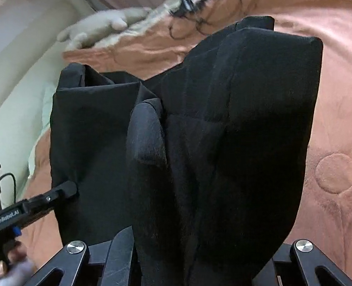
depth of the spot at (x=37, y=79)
47.5 inches
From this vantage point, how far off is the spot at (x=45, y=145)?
38.3 inches
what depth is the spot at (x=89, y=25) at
42.9 inches
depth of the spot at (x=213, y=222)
2.7 inches
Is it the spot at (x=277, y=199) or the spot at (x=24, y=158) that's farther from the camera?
the spot at (x=24, y=158)
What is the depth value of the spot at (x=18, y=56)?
44.5 inches
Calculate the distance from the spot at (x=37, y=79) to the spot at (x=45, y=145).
22.0 inches
